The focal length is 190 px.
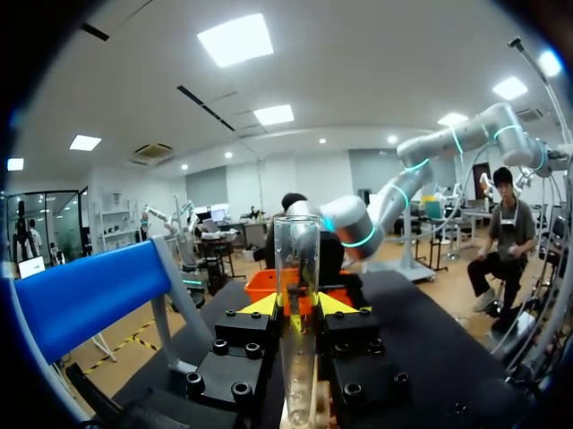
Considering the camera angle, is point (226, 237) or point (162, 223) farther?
point (162, 223)

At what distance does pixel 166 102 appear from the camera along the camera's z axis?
166.3 cm

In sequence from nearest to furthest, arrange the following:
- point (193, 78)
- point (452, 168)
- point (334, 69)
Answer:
point (193, 78)
point (334, 69)
point (452, 168)

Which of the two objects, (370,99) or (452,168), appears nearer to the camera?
(370,99)

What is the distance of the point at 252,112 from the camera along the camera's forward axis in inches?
103.73

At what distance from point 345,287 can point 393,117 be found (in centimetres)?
396.7

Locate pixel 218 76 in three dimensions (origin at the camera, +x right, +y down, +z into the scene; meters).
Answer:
(-0.888, -1.685, 1.543)

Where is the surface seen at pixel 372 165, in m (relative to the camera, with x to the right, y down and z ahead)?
(2.258, -1.709, 5.087)

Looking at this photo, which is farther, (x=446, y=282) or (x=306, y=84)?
(x=306, y=84)

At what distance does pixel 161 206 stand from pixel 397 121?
642.8 centimetres

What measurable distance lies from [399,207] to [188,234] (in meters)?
2.939

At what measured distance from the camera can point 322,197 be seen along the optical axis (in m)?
5.258

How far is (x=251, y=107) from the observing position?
2.480m

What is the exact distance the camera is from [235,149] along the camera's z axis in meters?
4.104

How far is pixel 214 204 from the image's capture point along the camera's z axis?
555.1cm

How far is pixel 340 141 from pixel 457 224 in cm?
330.5

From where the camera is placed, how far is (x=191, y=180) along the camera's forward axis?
5.523 metres

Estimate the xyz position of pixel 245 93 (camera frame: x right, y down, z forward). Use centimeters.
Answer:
(-67.4, -175.8, 205.3)

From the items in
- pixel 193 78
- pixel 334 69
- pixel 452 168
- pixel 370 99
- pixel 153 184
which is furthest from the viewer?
pixel 452 168

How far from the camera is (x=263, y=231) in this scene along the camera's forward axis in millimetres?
3980

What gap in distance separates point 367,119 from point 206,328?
406.6 centimetres

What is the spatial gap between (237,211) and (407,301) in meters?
5.499

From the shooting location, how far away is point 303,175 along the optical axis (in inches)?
205.42
